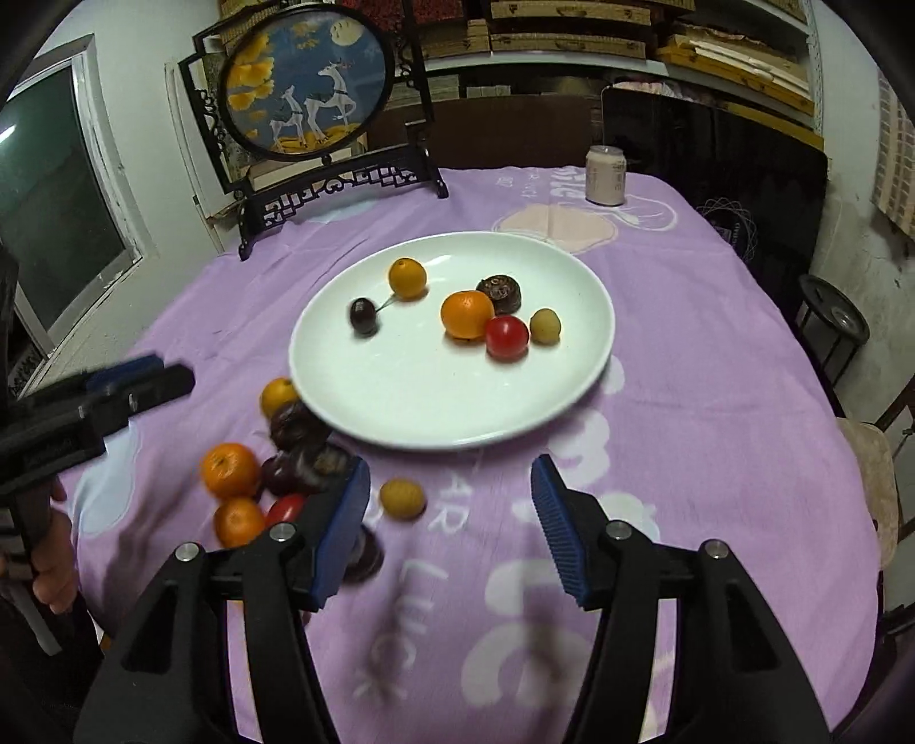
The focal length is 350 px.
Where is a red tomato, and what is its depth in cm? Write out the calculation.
Location: (506, 337)
Opposite edges: (507, 314), (507, 363)
Apparent size = 363 - 314 = 49 px
Physical size ~ 3.5 cm
Depth = focal length * physical size / apparent size = 350 * 3.5 / 49 = 25.0 cm
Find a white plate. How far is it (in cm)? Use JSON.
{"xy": [354, 411], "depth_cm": 24.1}
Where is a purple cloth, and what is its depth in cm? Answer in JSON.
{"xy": [714, 400], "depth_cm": 20.5}
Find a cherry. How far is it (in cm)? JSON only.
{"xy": [363, 315], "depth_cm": 28.4}
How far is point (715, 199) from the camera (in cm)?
85.7
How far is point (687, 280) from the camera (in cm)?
30.2
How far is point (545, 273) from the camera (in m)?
0.313
